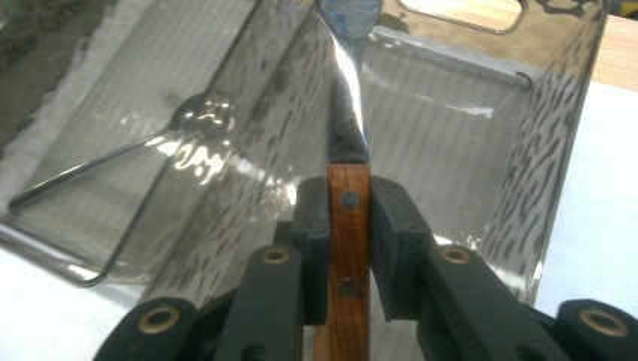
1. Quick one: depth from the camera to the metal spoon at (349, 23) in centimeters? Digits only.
10.6
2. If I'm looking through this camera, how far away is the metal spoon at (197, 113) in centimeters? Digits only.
17.4
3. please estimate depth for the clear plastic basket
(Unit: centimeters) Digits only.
24.2
